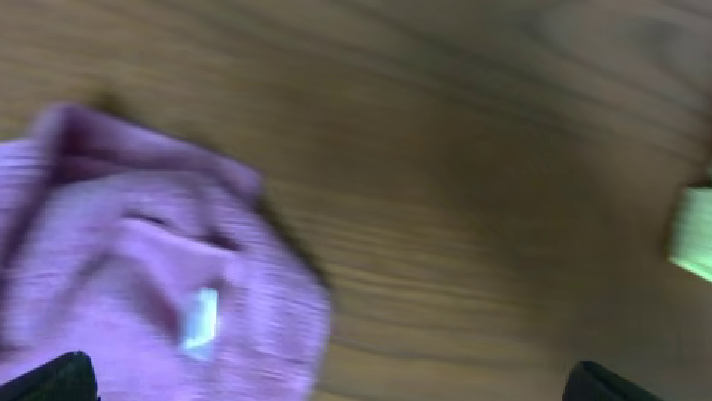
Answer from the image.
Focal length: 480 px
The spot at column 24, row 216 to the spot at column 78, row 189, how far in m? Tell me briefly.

I'd say 0.024m.

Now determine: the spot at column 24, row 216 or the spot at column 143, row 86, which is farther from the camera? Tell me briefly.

The more distant is the spot at column 143, row 86.

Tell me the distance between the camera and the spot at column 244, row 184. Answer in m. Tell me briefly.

It's about 0.243m away.

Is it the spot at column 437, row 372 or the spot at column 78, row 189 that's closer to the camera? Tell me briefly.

The spot at column 78, row 189 is in front.

